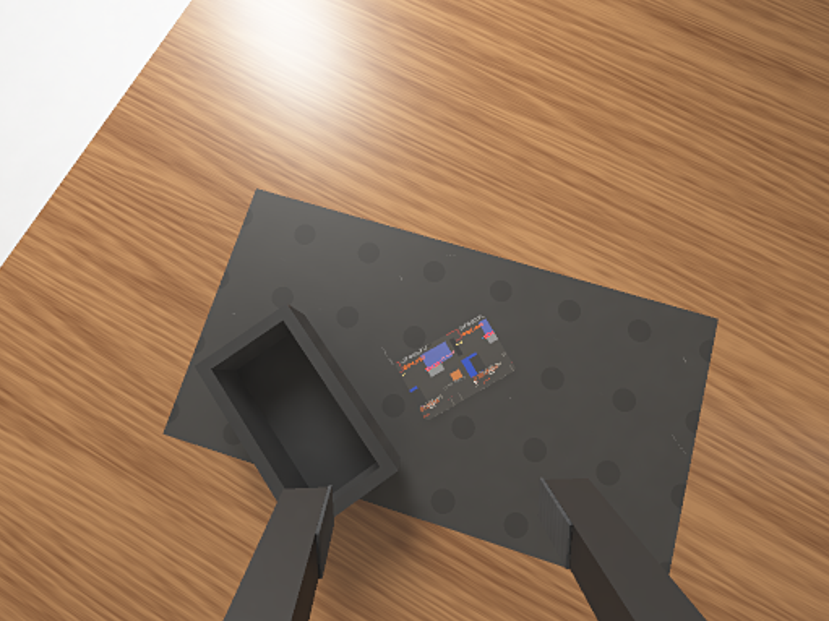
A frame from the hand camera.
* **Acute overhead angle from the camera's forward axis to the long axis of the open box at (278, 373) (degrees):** 37°
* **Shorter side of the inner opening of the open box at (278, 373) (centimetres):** 6 centimetres
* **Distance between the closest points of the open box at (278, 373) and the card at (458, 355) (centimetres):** 3 centimetres
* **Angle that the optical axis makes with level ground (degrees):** 80°
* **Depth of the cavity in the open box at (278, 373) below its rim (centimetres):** 4 centimetres
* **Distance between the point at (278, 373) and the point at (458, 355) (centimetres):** 15 centimetres
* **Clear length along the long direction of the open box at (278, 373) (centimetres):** 13 centimetres
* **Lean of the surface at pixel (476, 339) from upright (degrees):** 90°
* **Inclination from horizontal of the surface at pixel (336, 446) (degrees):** 0°
